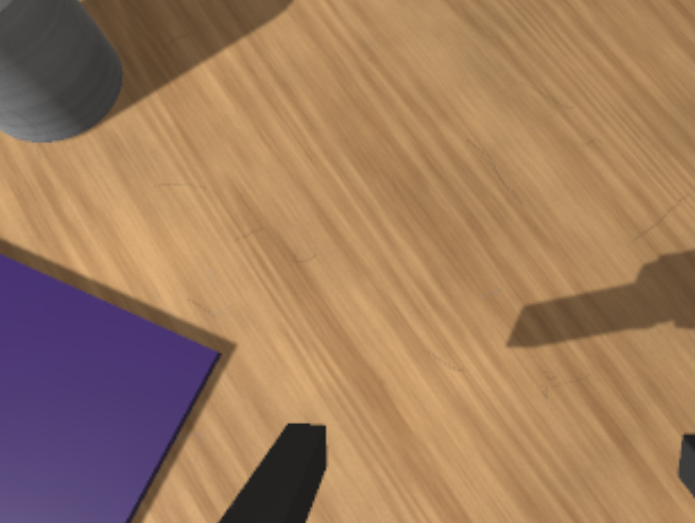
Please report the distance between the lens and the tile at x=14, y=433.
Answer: The tile at x=14, y=433 appears at a camera distance of 17.0 cm.
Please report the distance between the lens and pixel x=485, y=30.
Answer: Pixel x=485, y=30 appears at a camera distance of 20.5 cm.
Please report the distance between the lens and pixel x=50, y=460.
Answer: Pixel x=50, y=460 appears at a camera distance of 16.7 cm.
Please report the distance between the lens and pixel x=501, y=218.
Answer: Pixel x=501, y=218 appears at a camera distance of 18.1 cm.
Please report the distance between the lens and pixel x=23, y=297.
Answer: Pixel x=23, y=297 appears at a camera distance of 18.3 cm.
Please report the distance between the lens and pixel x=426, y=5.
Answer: Pixel x=426, y=5 appears at a camera distance of 21.0 cm.
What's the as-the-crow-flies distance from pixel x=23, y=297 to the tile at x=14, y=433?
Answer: Pixel x=23, y=297 and the tile at x=14, y=433 sit about 4.1 cm from each other.
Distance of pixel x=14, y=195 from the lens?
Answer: The estimated depth of pixel x=14, y=195 from the camera is 19.9 cm.
